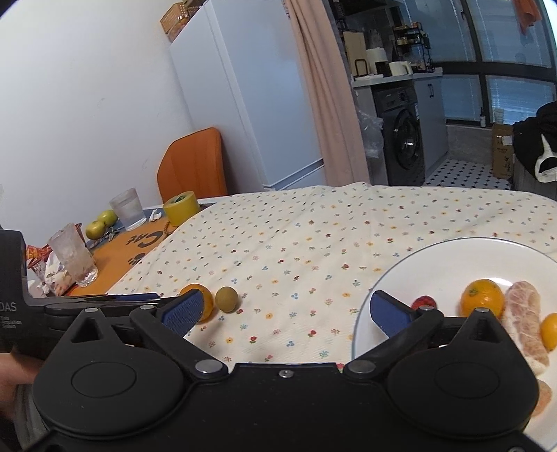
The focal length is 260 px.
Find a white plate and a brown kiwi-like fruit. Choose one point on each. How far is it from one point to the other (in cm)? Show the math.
White plate: at (439, 270), depth ~ 20.1 cm
Brown kiwi-like fruit: at (227, 297), depth ~ 26.4 cm
Offset in the image plane ~ 20.3 cm
Depth offset = 26.4 - 20.1 = 6.3 cm
Straight-line distance = sqrt(offset in the image plane**2 + depth offset**2) = sqrt(20.3**2 + 6.3**2) = 21.3 cm
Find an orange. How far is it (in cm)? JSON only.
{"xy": [480, 294], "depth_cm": 14.9}
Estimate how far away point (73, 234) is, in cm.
39.7
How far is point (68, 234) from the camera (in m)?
0.383
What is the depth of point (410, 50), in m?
1.916
